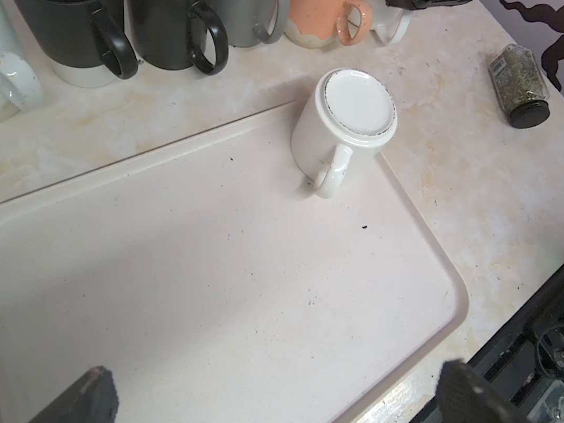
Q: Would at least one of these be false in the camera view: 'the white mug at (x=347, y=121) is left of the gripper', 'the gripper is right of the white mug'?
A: Yes.
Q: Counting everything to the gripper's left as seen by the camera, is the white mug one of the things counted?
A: No.
